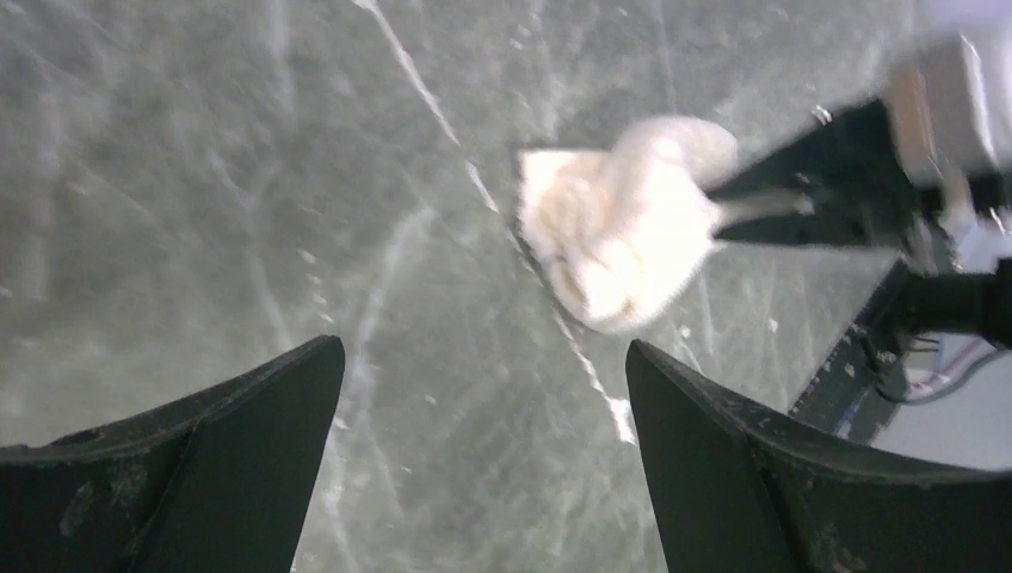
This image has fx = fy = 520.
1. How wide is the white towel from the gripper's point of view?
Approximately 0.105 m
2. what depth is the white towel at
Approximately 0.261 m
